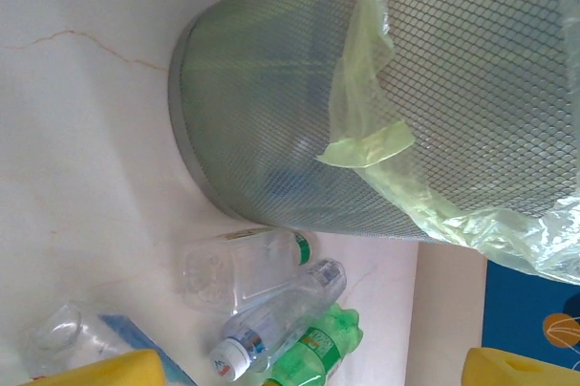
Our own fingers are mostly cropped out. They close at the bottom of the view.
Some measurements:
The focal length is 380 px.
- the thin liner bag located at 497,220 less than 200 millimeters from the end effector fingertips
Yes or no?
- Yes.
